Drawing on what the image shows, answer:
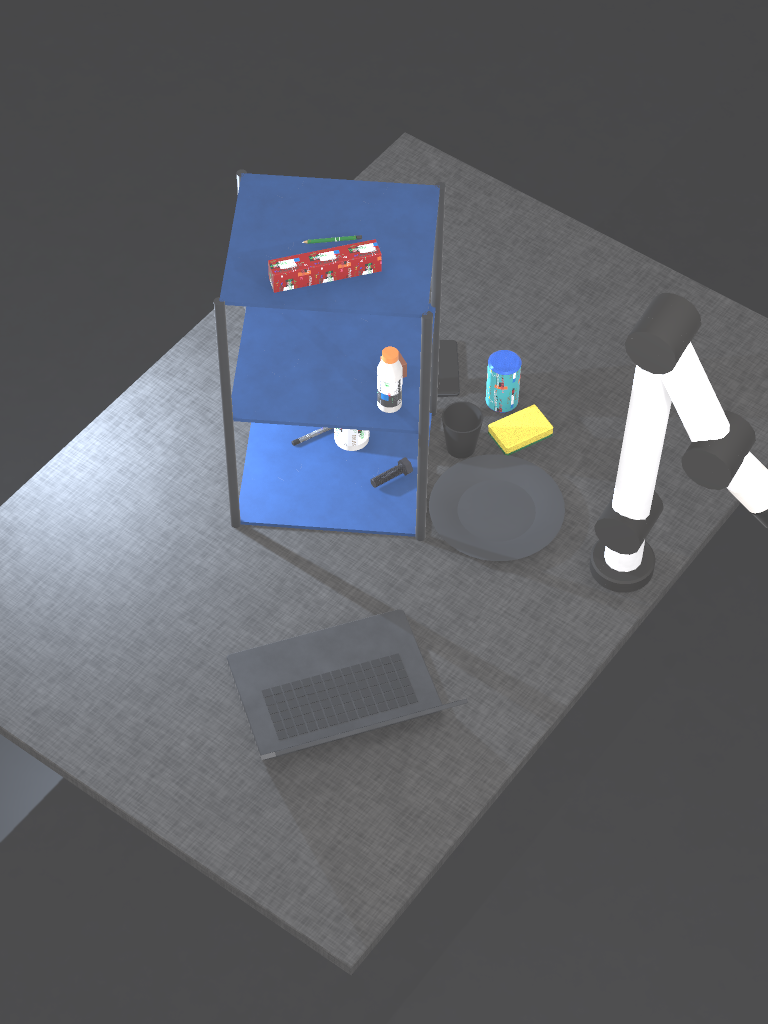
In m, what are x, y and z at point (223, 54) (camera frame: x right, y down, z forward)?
(-0.447, -1.273, 6.289)

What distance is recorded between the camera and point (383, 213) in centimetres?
399.5

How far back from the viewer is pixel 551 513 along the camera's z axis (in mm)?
4361

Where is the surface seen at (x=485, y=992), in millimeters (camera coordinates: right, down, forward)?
(204, 968, 4551)

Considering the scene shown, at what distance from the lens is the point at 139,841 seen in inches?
187.33

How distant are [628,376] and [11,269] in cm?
190.2

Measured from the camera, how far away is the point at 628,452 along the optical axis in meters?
3.986

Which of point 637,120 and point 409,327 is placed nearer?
point 409,327

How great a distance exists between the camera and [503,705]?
4.104 m

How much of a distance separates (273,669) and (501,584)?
471 mm

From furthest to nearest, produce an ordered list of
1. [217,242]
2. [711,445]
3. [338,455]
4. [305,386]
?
[217,242]
[338,455]
[305,386]
[711,445]

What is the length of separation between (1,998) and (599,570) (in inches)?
58.52

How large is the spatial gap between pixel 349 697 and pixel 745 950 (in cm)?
110.3

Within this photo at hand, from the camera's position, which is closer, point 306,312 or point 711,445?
point 711,445

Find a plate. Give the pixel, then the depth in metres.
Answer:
(496,507), 4.379 metres

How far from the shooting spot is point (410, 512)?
14.319ft

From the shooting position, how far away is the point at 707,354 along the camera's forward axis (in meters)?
4.632

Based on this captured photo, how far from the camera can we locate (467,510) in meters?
4.374

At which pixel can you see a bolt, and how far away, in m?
[393, 472], 4.396 m
